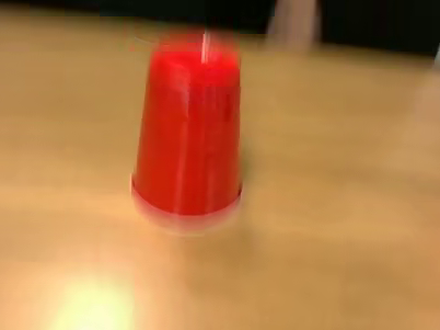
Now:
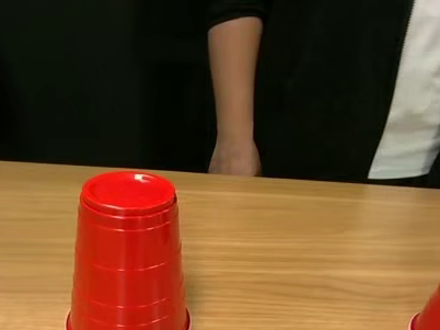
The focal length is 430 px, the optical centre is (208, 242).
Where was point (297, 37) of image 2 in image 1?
out of view
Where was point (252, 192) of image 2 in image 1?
[312, 70]
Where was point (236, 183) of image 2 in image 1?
[297, 60]
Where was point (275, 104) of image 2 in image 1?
out of view
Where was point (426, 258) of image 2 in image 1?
out of view
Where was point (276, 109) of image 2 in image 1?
out of view
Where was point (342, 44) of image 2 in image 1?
out of view
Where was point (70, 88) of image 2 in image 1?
out of view
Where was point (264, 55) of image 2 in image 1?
out of view
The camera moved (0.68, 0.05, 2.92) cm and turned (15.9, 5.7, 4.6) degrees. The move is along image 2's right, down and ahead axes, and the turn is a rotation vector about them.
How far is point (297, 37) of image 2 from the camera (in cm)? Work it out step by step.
In image 1: out of view, so can't triangulate
Depth by eye: about 57.3 cm
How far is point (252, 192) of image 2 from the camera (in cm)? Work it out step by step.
In image 1: (312, 70)
Lens distortion: small
Corrected for the turn = (312, 70) rotated by (-15.9, -5.7, -4.6) degrees = (254, 194)
Shift in x = 254 - 252 = 2 px, too small to triangulate
Depth by eye: about 58.2 cm
